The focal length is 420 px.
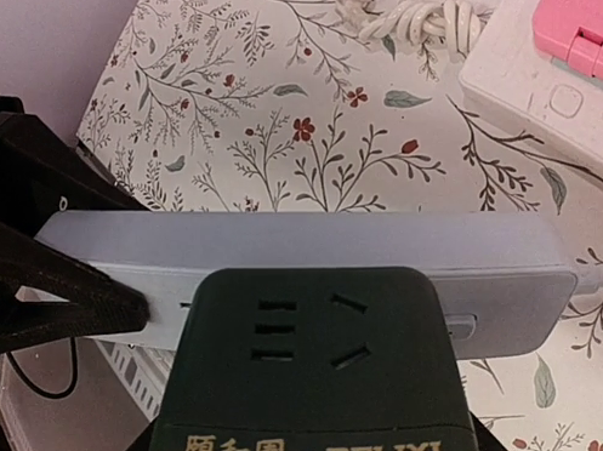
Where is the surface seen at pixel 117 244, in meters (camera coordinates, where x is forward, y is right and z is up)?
(0.114, -0.054, -0.006)

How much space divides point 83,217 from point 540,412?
9.35 inches

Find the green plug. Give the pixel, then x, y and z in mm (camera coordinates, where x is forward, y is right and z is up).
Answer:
[319,389], at (66, 3, -28)

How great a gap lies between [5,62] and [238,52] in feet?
1.139

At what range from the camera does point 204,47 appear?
36.7 centimetres

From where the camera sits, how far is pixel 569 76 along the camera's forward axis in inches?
6.67

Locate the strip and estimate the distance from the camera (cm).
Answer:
[319, 249], 10.5 cm

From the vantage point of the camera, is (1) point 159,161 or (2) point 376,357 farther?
(1) point 159,161

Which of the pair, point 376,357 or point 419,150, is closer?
point 376,357

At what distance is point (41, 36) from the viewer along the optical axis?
0.436 m

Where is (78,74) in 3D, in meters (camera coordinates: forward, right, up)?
(0.504, -0.319, 0.211)

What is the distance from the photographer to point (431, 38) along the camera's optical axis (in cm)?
24.5

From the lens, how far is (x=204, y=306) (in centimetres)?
8.3

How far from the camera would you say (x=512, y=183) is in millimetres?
211

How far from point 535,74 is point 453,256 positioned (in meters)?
0.142

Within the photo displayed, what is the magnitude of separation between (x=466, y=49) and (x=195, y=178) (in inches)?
9.37

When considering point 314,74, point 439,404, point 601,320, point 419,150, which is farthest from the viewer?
point 314,74

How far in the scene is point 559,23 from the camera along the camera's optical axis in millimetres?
159

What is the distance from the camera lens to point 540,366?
0.626ft
